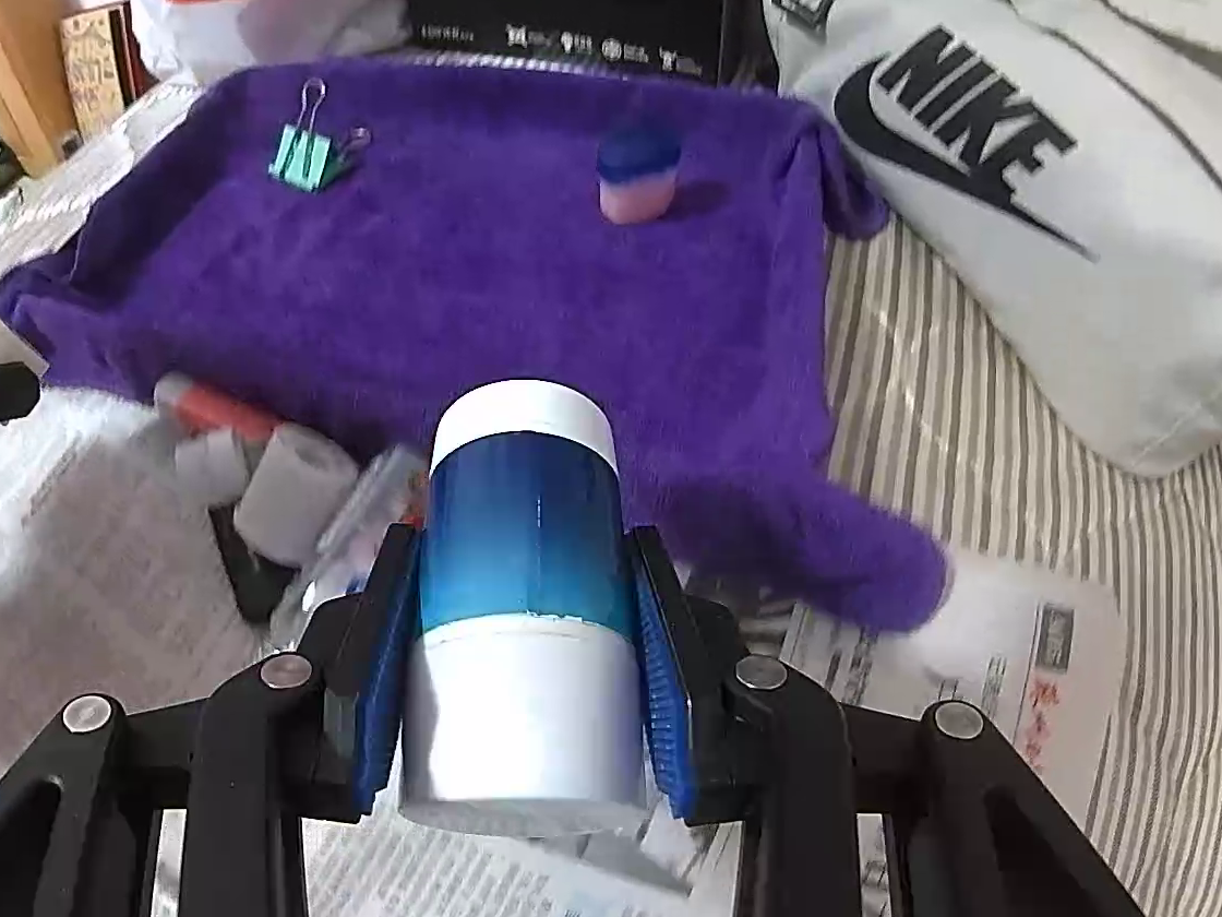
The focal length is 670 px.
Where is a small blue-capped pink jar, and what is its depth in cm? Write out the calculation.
Location: (639, 155)
Endpoints: (638, 123), (638, 222)
Apparent span = 222 - 123 = 99 px
Real span ≈ 4.1 cm
Distance = focal length × real span / apparent span = 670 × 4.1 / 99 = 27.7 cm
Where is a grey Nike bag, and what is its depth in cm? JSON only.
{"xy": [1028, 51], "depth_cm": 17.2}
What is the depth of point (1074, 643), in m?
0.140
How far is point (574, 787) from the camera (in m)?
0.070
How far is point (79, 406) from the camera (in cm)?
24.9
